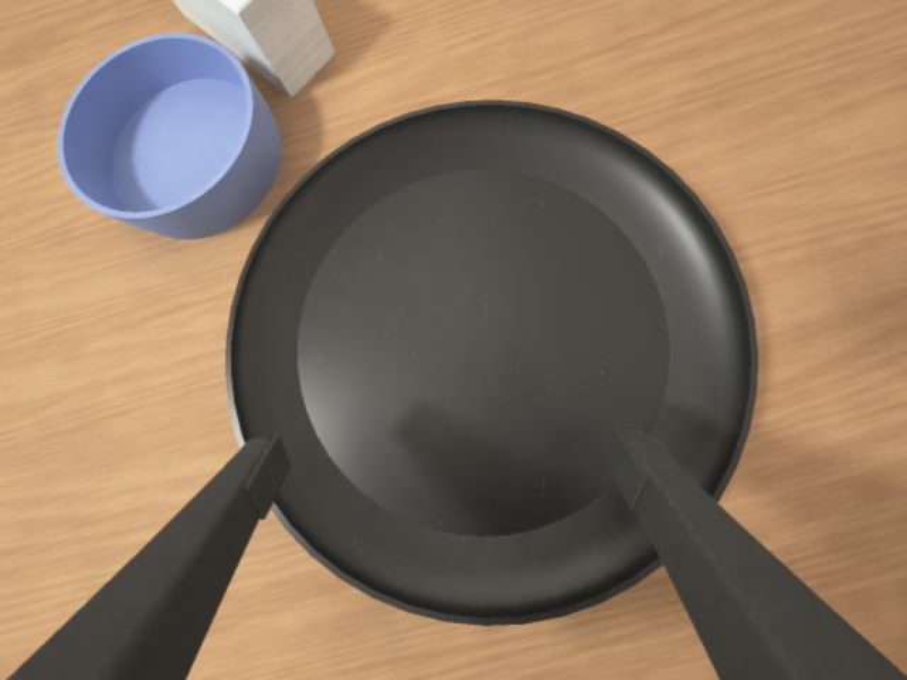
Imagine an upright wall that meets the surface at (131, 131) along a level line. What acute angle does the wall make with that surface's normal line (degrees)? 1°
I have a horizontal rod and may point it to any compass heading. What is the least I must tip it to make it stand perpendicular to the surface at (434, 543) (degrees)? 63°
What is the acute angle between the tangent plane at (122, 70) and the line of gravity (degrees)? 2°
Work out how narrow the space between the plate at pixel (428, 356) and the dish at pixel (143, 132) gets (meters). 0.025 m
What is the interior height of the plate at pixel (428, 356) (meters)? 0.015 m
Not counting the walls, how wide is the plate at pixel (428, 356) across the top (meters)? 0.192 m
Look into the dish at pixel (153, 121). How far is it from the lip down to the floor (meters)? 0.019 m
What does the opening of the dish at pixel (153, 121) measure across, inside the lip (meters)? 0.086 m
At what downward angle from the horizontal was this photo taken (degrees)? 80°
